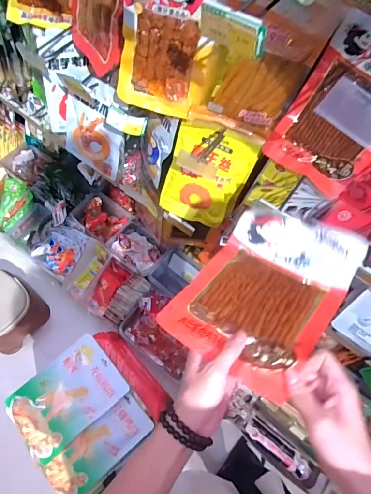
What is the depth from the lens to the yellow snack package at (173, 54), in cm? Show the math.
Edges: (123, 45), (220, 73)
Real span across the view ≈ 19.1 cm
Span in the image = sqrt((220 - 123)^2 + (73 - 45)^2) = 101 px
Focal length ≈ 340 px
Depth = focal length * real span / span in the image = 340 * 19.1 / 101 = 64.3 cm
